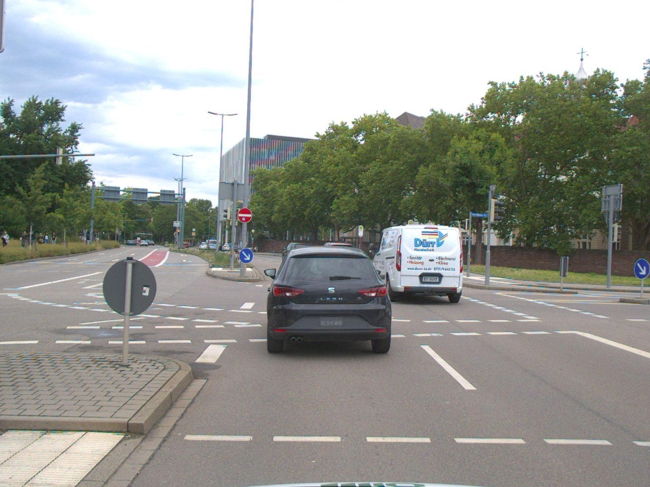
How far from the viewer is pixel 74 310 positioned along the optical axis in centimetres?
1453

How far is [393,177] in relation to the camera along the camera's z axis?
7421 cm

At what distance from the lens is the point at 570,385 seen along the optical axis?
7.45 meters

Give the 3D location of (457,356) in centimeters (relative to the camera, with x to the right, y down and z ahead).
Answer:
(188, 153, 928)

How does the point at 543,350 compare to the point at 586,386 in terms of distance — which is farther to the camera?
the point at 543,350

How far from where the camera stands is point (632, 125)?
194 feet

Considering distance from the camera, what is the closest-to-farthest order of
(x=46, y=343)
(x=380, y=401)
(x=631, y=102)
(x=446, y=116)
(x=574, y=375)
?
(x=380, y=401)
(x=574, y=375)
(x=46, y=343)
(x=631, y=102)
(x=446, y=116)

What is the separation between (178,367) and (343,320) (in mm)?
2029

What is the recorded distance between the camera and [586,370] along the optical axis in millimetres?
8341

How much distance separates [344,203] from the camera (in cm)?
7917

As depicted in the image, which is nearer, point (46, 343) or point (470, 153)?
point (46, 343)

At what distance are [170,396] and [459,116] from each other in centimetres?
6933

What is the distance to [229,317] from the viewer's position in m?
13.8

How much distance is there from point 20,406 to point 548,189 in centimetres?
7457

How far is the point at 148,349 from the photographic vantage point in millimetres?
9610

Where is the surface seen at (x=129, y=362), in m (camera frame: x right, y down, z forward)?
(-2.19, 1.27, 7.40)

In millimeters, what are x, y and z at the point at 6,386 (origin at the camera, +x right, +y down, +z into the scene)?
(-3082, 1319, 6417)

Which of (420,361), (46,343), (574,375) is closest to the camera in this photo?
(574,375)

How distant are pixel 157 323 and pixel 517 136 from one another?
59.8m

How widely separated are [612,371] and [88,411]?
6.30 metres

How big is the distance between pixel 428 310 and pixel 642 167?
1843 inches

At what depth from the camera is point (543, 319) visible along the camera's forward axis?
561 inches

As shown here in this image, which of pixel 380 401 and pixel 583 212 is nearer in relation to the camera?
pixel 380 401
